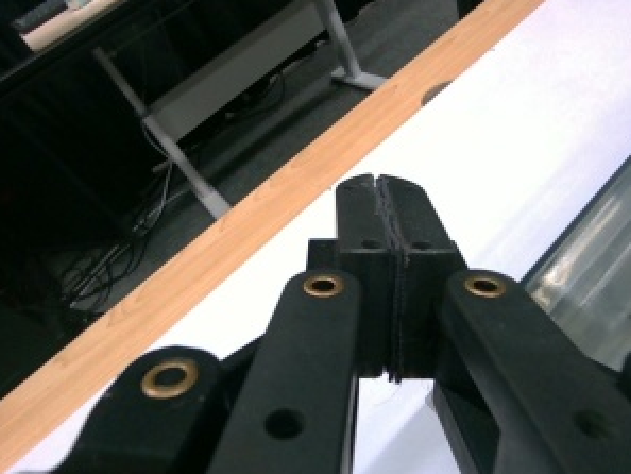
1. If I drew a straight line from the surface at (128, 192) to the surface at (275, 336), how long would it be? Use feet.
Approx. 6.2 feet.
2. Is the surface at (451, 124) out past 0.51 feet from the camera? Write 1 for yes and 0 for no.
1
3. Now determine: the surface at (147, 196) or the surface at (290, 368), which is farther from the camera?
The surface at (147, 196).
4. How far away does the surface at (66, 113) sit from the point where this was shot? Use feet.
Approx. 5.2 feet.
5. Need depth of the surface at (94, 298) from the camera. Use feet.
Approx. 5.4 feet.
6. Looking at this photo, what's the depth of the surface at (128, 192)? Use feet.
Approx. 6.0 feet.
